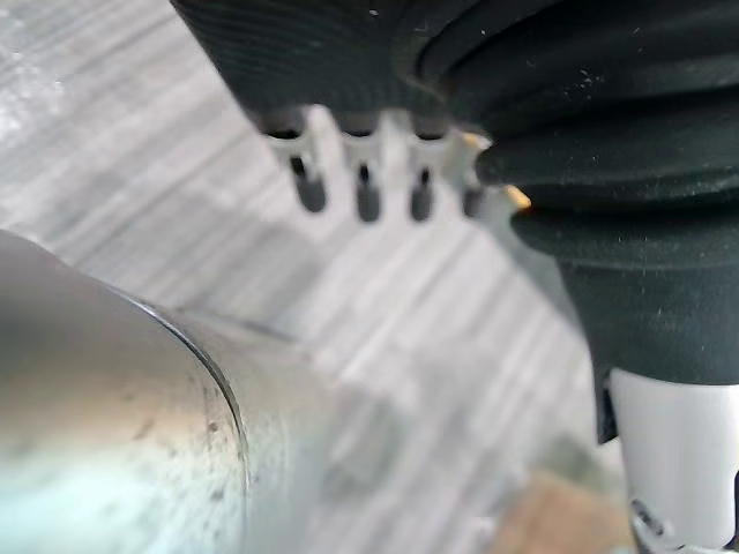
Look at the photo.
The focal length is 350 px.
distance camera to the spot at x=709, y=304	2.1 inches
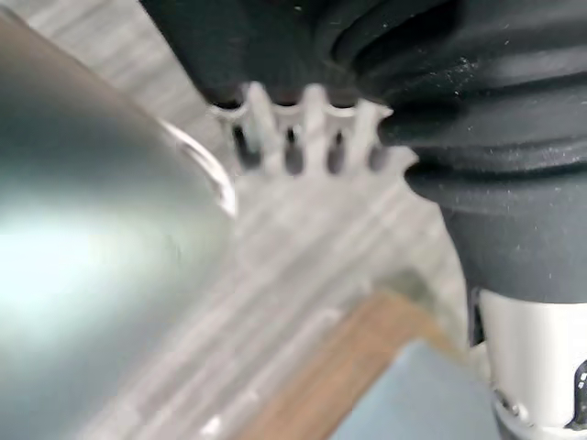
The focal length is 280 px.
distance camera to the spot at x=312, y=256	24.0 inches
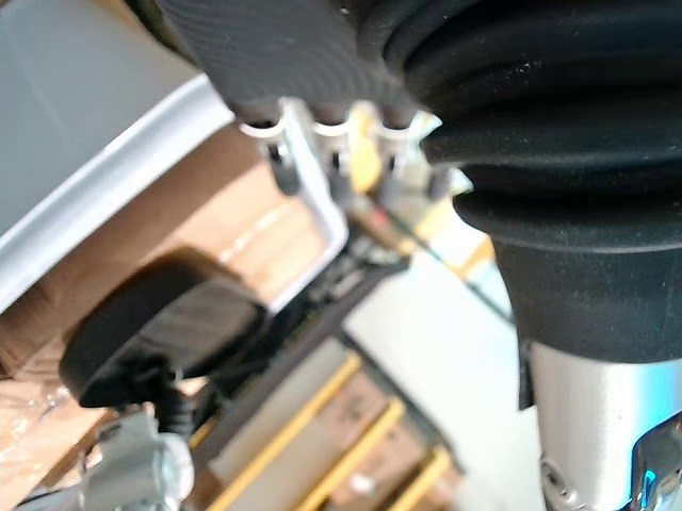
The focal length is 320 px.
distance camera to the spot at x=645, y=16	1.7 inches
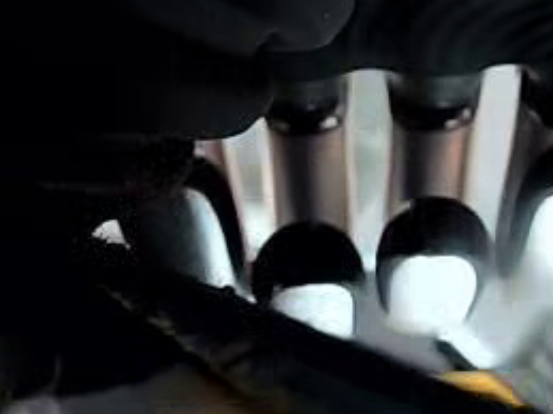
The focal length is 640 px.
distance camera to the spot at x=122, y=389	2.9 inches
